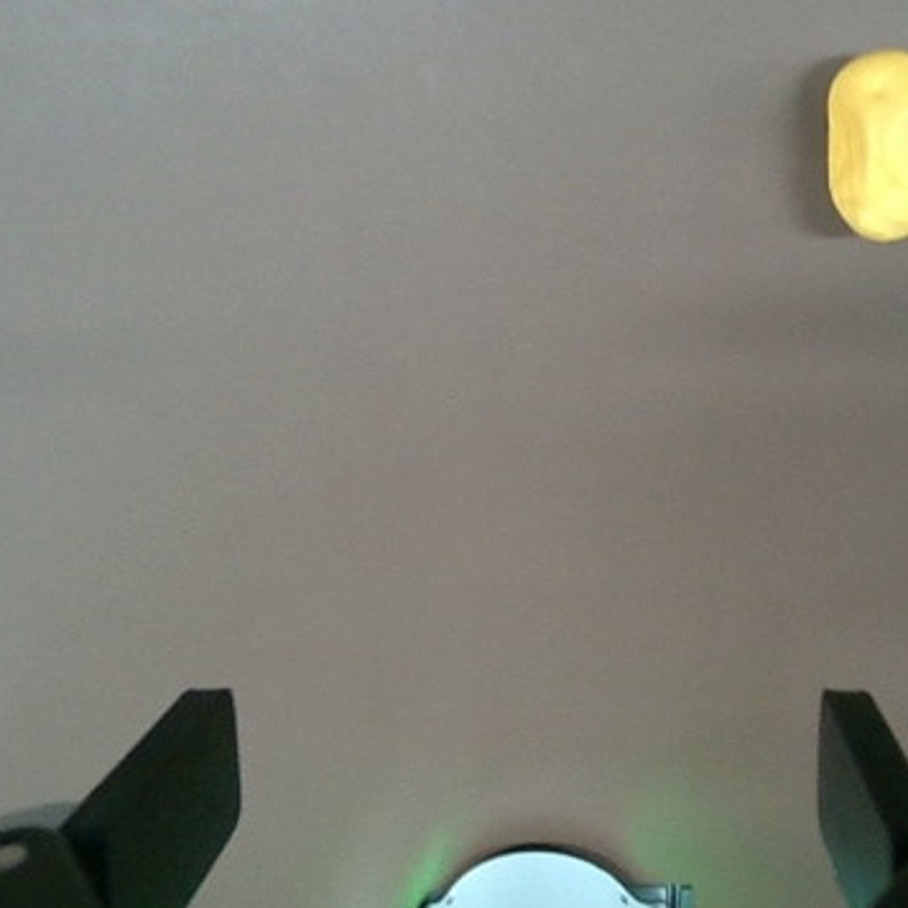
In the tool frame, the up-or-down offset from the tool line to the lumpy yellow potato is 6.6 inches up.
The remaining forward travel before the fingers are even with the lumpy yellow potato is 12.1 inches.
Measured sideways from the fingers, the position of the lumpy yellow potato is 5.7 inches right.
